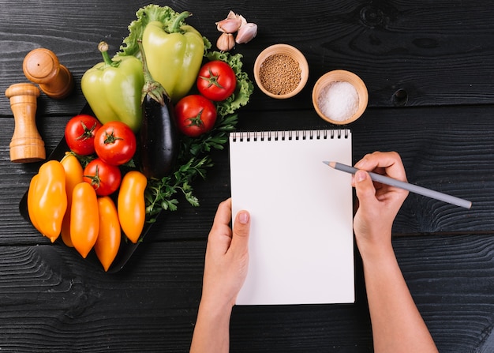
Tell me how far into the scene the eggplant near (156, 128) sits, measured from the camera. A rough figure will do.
77 cm or so.

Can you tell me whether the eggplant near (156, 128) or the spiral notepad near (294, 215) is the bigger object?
The spiral notepad, at its longest.

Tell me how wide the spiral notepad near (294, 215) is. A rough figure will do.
Maybe 14 cm.

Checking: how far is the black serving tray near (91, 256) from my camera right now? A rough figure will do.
Its depth is about 82 cm.

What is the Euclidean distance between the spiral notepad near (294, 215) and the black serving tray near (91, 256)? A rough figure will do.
The distance is about 25 cm.

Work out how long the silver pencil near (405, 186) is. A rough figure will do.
around 17 cm

